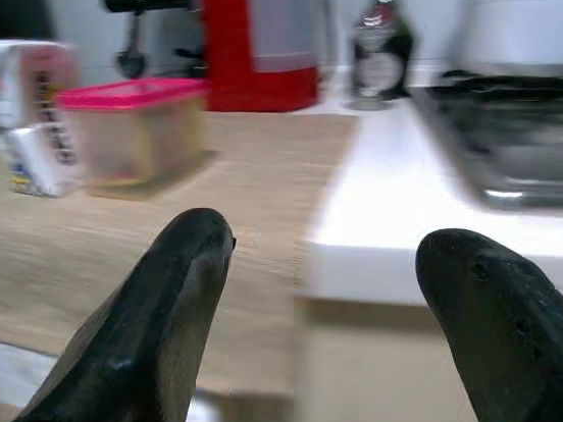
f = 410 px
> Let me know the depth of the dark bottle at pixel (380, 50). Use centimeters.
The camera is 56.5 centimeters from the dark bottle at pixel (380, 50).
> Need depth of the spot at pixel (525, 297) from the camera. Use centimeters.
6.5 centimeters.
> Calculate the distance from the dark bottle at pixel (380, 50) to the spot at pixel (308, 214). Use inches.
16.0 inches or so.
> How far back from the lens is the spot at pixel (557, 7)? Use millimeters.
The camera is 430 millimeters from the spot at pixel (557, 7).
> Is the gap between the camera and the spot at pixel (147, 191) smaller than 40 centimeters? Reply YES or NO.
YES
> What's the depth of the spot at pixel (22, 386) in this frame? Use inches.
11.3 inches from the camera.
